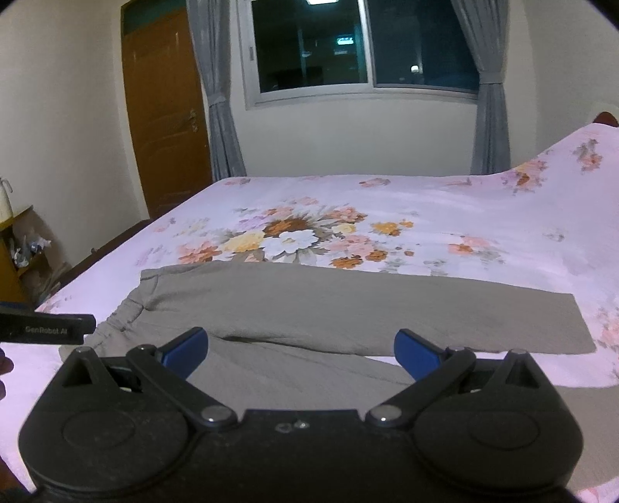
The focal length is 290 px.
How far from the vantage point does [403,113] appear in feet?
5.426

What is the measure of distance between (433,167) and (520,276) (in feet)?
4.830

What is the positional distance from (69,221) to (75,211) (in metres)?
0.099

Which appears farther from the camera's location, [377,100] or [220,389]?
[377,100]

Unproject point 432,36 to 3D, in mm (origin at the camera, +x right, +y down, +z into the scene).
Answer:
(873, -1539, 1358)

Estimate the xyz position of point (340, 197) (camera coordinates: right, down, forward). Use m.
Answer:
(0.131, -0.238, 1.016)

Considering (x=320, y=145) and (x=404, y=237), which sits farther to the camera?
(x=320, y=145)

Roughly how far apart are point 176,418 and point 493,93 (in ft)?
6.882

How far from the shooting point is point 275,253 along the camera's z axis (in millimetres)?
651

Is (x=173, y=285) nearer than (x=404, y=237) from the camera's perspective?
Yes

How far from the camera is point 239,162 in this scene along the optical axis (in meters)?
1.977

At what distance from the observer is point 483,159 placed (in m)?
1.539

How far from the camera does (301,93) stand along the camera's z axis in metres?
1.774

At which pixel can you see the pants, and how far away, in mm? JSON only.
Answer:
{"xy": [348, 309], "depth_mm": 441}

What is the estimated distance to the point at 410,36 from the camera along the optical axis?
1.411 metres

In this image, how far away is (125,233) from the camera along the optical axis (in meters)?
2.244

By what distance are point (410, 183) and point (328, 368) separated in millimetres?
1035

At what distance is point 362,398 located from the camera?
0.309 meters
